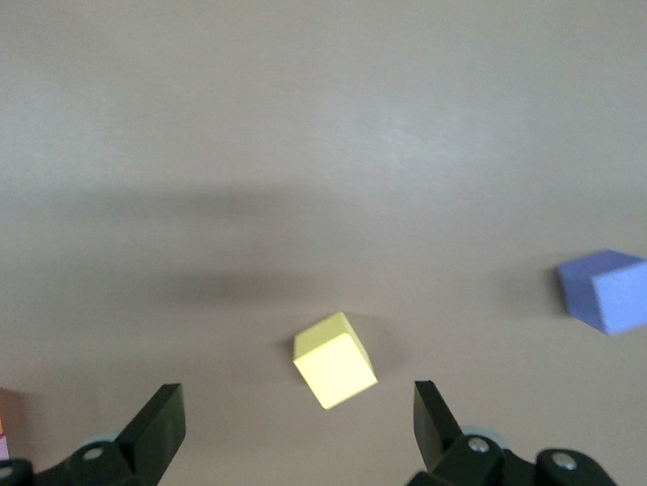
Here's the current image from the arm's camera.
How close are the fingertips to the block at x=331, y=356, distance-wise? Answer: 21.7 centimetres
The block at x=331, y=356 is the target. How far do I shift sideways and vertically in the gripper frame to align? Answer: right: 1.8 centimetres, down: 7.2 centimetres
